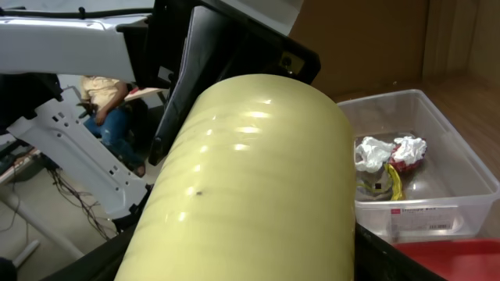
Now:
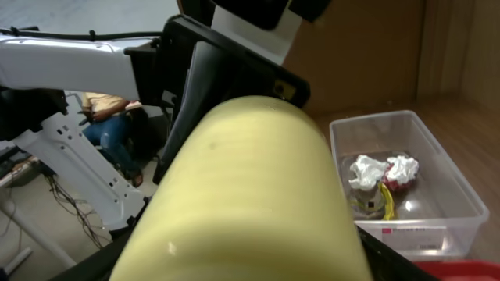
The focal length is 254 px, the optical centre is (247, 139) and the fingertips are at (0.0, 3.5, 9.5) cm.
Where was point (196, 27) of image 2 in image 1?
out of view
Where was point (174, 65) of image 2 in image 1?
[170, 36]
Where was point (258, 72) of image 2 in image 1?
[266, 41]
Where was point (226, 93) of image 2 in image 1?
[227, 63]
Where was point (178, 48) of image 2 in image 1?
[174, 16]
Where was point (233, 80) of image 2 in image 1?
[234, 50]
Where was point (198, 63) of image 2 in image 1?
[196, 29]
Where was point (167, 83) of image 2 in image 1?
[163, 58]
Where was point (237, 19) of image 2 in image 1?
out of view
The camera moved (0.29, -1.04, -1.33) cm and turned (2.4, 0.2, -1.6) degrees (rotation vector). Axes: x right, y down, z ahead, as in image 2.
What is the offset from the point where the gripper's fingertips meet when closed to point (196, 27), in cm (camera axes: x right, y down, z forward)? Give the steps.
Same point in image 1: out of view, so can't triangulate
Depth ≈ 15.0 cm
Right of the camera = (x − centre x) × depth / focal length = (196 − 247) × 15.0 / 254 = -3.0 cm
Down from the camera = (y − centre y) × depth / focal length = (27 − 139) × 15.0 / 254 = -6.6 cm
Offset = (right, down, depth) − fingertips = (-3.0, -6.6, 15.0) − (0.0, 3.5, 9.5) = (-3.0, -10.1, 5.5) cm
Between the fingers? no
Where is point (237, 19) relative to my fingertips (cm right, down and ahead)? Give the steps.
Same point in image 1: out of view, so can't triangulate
Depth ≈ 15.1 cm
Right of the camera = (x − centre x) × depth / focal length = (237 − 247) × 15.1 / 254 = -0.6 cm
Down from the camera = (y − centre y) × depth / focal length = (19 − 139) × 15.1 / 254 = -7.1 cm
Offset = (right, down, depth) − fingertips = (-0.6, -7.1, 15.1) − (0.0, 3.5, 9.5) = (-0.6, -10.6, 5.6) cm
Between the fingers? no
